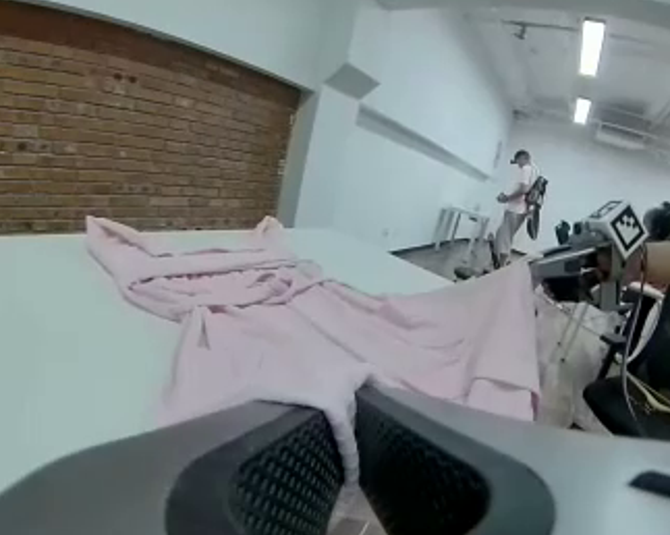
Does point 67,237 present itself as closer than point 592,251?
No

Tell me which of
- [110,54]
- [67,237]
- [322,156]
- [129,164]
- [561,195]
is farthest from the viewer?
[561,195]

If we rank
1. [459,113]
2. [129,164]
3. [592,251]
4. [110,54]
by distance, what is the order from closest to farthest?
[592,251]
[110,54]
[129,164]
[459,113]

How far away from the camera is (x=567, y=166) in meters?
4.910

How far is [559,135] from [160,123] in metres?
6.556

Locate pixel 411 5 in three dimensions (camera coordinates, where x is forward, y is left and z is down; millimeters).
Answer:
(1584, -492, -1687)

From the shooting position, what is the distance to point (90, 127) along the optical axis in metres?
1.118

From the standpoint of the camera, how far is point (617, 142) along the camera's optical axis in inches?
166.69

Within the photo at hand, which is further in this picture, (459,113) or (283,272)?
(459,113)

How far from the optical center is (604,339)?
1.015m

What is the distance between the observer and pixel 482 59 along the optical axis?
3586mm

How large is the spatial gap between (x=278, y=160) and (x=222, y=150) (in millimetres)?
437

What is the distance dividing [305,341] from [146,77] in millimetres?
1528

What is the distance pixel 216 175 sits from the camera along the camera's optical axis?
1.727 m

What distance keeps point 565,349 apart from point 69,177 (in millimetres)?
3586

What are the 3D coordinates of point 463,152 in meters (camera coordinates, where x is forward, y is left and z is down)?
(4.154, -1.876, -1.660)

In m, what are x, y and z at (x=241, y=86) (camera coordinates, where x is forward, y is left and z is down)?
(1.594, 0.548, -1.039)

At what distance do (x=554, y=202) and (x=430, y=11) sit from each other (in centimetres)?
448.4

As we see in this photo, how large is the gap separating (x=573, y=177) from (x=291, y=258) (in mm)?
6421

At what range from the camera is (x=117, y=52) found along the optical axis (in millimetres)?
1051

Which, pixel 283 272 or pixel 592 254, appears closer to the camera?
pixel 592 254

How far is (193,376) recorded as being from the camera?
303 millimetres

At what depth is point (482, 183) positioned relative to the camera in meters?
5.703
